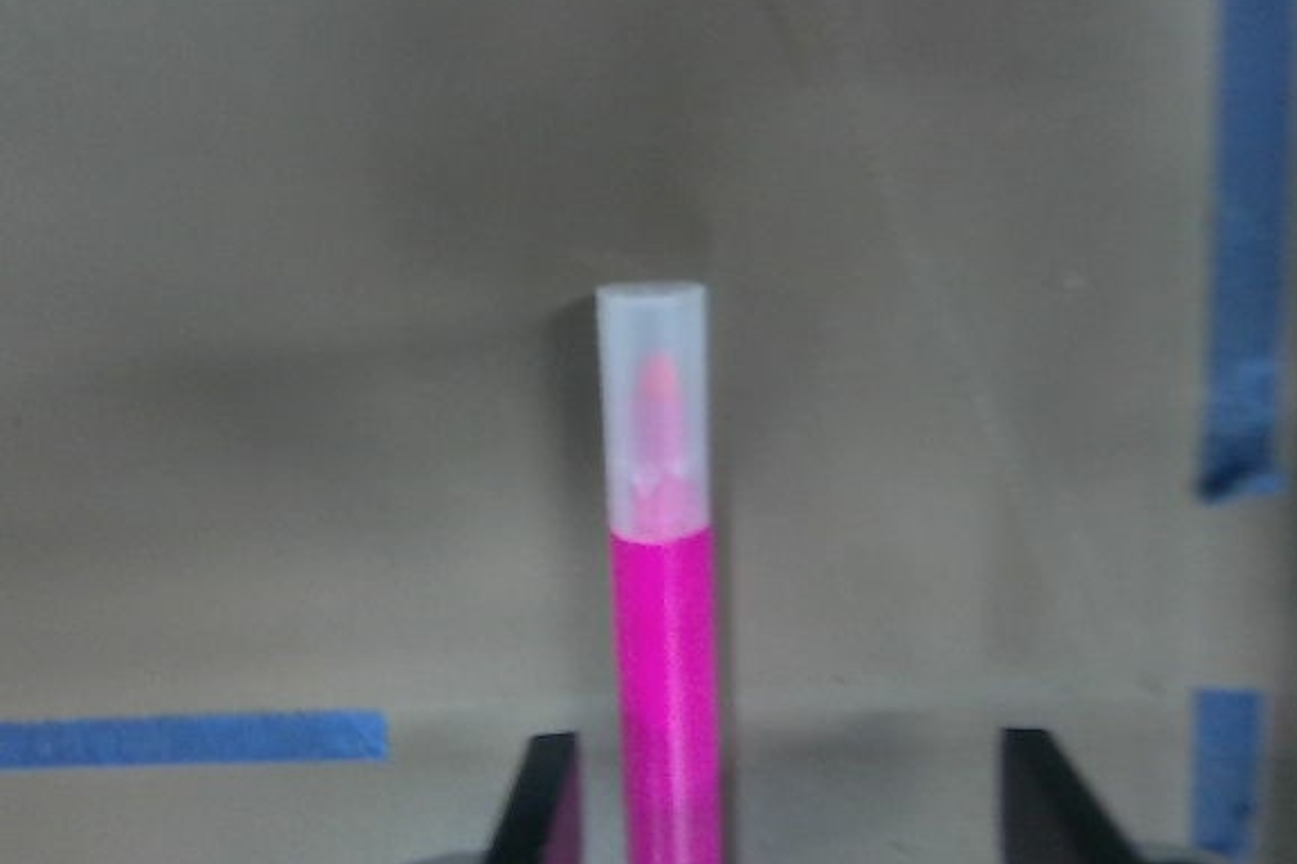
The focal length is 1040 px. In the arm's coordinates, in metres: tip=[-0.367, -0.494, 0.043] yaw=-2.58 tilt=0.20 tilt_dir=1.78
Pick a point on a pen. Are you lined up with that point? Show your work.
Pen: at (669, 719)
Going straight down, the gripper lands at: (785, 650)
Offset right in the image ≈ -0.021 m
Offset up in the image ≈ -0.005 m
Image right, in the arm's axes = (cos(yaw), sin(yaw)) = (cos(-2.58), sin(-2.58)) = (-0.846, -0.533)
Image up, in the arm's axes = (-sin(yaw), cos(yaw)) = (0.533, -0.846)
Move = offset right * image right + offset up * image up = -0.021 * (-0.846, -0.533) + (-0.005) * (0.533, -0.846) = (0.015, 0.015) m
Goal = tip + move = (-0.367, -0.494) + (0.015, 0.015) = (-0.352, -0.479) m
Distance to move = sqrt(0.015^2 + 0.015^2) = 0.021 m
Lined up (within 0.02 m)? 0.021 >= 0.02, so no
